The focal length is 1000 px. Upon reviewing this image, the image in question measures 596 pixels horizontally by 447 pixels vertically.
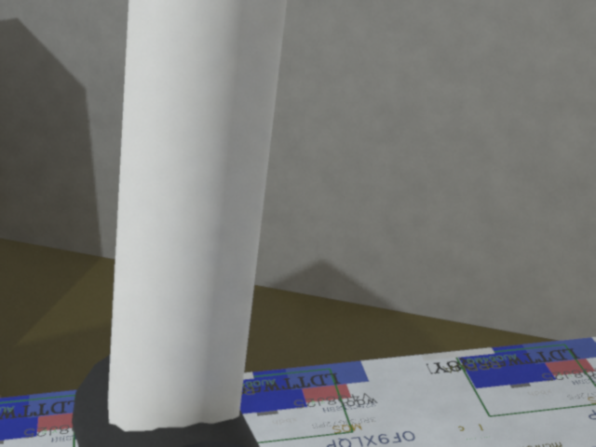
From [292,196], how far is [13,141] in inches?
32.46

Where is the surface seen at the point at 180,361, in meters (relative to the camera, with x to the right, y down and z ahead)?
(-0.045, 0.053, 0.383)

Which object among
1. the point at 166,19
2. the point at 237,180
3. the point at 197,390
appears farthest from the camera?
the point at 197,390

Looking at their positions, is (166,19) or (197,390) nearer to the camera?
(166,19)

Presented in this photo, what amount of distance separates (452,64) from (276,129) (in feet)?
1.561

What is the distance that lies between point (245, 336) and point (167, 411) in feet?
0.140

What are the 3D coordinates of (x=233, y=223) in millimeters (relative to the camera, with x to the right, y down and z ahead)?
(-24, 0, 365)

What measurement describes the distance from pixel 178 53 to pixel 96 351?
2.149 metres

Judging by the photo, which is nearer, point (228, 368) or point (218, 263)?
point (218, 263)

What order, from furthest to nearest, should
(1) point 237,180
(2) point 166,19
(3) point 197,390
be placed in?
1. (3) point 197,390
2. (1) point 237,180
3. (2) point 166,19

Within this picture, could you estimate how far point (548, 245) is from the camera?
235.2 cm

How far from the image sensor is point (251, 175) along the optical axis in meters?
0.364

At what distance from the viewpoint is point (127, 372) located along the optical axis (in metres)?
0.392

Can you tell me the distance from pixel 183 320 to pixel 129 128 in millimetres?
75

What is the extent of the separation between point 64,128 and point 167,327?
240.2 centimetres

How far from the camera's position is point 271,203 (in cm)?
256.5

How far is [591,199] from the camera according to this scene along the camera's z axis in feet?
7.443

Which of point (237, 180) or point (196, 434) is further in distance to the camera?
point (196, 434)

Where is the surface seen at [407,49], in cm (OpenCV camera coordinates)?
(24.8, -39.4, 226.7)

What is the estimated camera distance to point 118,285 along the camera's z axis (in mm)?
385

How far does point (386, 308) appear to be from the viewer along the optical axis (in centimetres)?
258.1

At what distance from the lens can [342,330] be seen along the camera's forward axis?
249.1cm

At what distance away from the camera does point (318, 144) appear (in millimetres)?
2448
